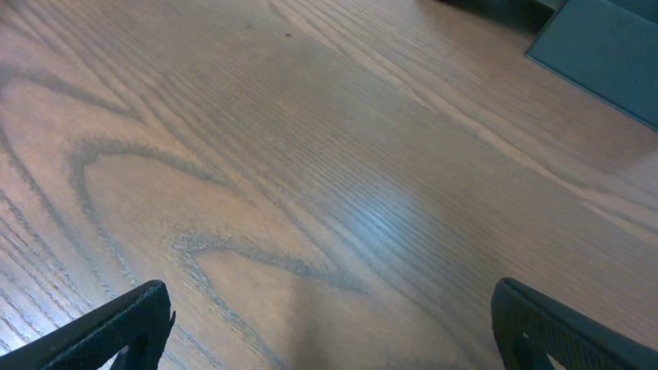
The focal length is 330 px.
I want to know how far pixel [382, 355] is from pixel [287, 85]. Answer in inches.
8.4 inches.
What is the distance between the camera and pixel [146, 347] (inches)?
3.5 inches.
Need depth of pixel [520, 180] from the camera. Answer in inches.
10.9 inches.
